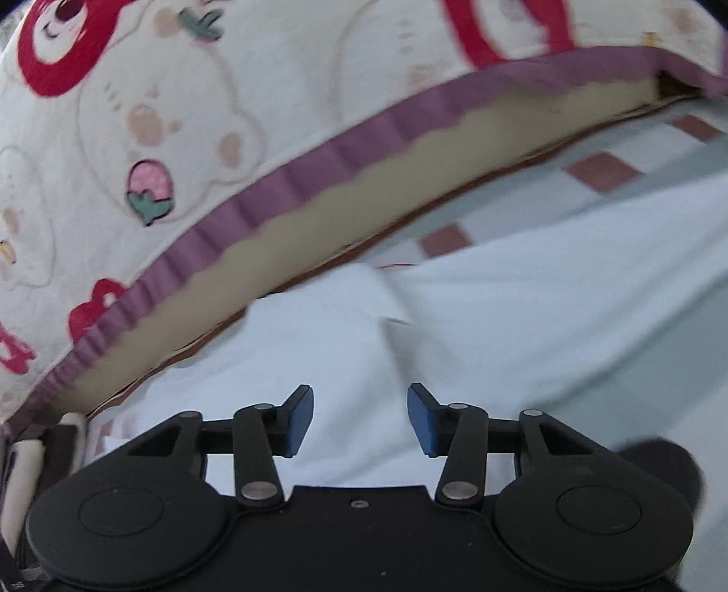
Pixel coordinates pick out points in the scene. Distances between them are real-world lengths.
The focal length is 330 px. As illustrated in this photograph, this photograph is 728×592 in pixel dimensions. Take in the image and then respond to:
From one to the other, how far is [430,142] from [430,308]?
0.17m

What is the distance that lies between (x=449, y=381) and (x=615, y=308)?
12.6cm

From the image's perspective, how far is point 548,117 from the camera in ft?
0.93

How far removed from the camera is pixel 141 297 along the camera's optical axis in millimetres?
368

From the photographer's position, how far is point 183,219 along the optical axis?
312 millimetres

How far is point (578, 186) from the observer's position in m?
0.26

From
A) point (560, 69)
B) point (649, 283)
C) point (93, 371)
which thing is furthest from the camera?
point (93, 371)

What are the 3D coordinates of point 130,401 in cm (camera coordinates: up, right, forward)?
(-13.1, -35.7, 44.0)

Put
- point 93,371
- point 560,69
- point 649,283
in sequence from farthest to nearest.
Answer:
point 93,371
point 560,69
point 649,283

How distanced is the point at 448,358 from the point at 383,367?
0.05 meters

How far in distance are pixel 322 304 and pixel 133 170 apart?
0.24 metres

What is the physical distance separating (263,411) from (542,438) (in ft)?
0.25

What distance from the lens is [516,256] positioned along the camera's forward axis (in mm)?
249

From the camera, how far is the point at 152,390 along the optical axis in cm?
40.4

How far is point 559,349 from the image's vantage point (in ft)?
0.61

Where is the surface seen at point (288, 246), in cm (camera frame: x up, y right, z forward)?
(7.8, -7.4, 35.8)

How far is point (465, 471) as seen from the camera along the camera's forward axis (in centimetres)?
6.3

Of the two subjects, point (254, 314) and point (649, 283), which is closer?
point (649, 283)

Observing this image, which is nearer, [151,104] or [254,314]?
[151,104]

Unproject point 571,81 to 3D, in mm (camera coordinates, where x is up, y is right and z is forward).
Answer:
(248, 225, 238)

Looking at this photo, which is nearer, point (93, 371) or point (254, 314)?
point (254, 314)

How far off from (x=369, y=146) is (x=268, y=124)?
97 millimetres

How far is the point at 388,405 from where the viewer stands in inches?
8.73
